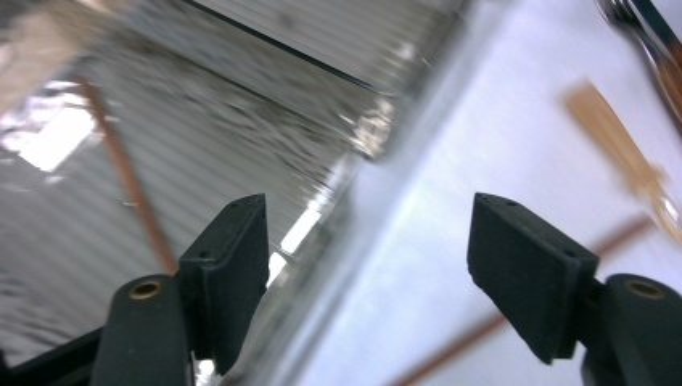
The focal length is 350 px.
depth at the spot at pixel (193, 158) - 24.0 centimeters
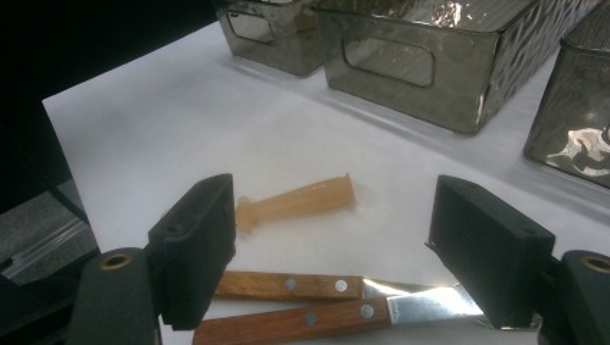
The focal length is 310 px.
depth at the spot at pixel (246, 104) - 32.4 centimeters
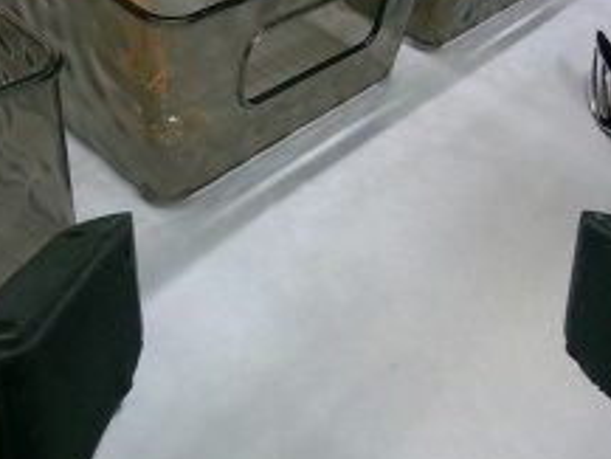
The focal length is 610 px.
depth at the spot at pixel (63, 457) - 7.3 centimeters
